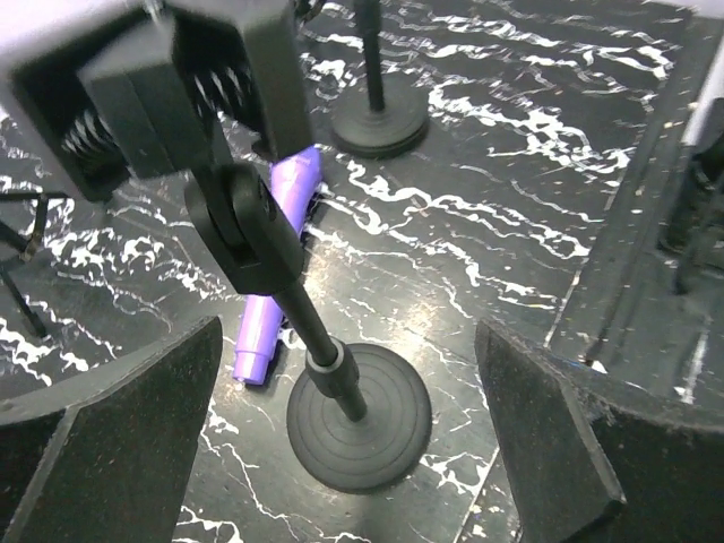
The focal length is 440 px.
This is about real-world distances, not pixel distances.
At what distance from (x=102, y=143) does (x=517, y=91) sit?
0.499 metres

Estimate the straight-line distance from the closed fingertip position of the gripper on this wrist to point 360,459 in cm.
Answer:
20.7

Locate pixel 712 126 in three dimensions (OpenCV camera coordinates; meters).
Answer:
(0.349, -0.145, 0.427)

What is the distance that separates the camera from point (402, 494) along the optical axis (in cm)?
31.0

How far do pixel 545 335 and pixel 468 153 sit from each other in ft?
0.662

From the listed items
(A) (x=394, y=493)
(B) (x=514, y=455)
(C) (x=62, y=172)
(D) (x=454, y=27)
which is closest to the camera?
(C) (x=62, y=172)

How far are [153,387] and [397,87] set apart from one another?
0.461 m

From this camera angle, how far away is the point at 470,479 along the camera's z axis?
31.0 centimetres

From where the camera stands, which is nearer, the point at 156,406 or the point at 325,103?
the point at 156,406

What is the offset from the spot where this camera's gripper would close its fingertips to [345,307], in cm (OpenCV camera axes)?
(-0.5, 0.9, 23.6)

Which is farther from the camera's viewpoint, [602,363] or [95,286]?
[95,286]

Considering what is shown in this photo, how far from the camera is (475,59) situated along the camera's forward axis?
518 millimetres

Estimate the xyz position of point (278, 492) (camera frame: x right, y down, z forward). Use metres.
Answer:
(-0.054, 0.158, 0.320)

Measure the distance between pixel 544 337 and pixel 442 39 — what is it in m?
0.393

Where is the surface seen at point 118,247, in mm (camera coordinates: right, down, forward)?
(-240, -29, 449)

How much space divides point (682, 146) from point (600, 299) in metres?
0.196

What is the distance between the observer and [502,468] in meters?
0.313

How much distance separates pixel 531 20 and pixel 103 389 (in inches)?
24.59

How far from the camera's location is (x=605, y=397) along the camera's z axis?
8.1cm

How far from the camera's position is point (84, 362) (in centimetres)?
39.0

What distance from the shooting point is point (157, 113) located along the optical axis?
0.231ft

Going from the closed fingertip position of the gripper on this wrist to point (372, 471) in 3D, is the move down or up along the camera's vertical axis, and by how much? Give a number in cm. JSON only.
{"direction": "down", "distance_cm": 12.2}

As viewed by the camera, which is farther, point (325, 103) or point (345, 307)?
point (325, 103)

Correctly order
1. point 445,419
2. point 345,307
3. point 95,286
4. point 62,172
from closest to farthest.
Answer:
point 62,172, point 445,419, point 345,307, point 95,286

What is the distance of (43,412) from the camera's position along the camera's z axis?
71 mm

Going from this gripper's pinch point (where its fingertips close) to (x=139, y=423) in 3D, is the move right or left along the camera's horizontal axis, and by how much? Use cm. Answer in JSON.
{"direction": "left", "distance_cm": 4.2}

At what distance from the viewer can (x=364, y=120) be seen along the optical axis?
0.467 meters
